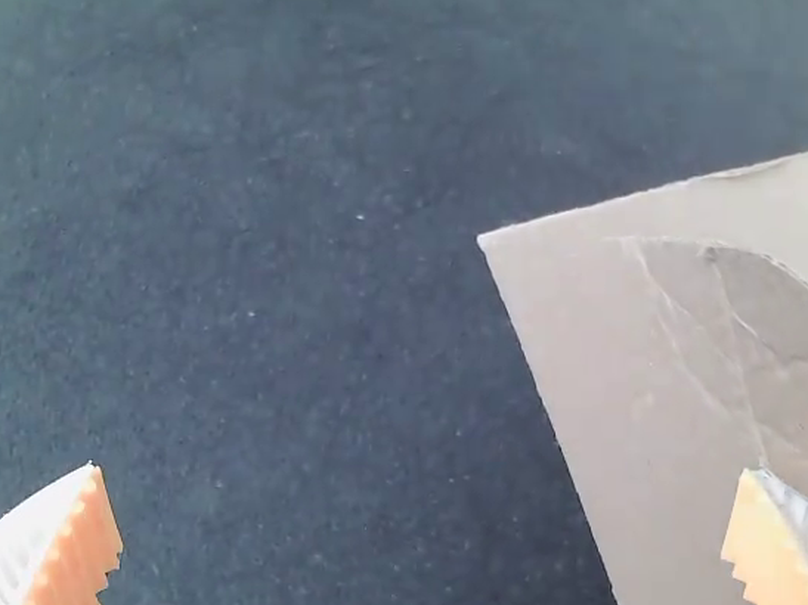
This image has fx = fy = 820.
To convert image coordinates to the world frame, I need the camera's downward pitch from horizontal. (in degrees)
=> 57 deg
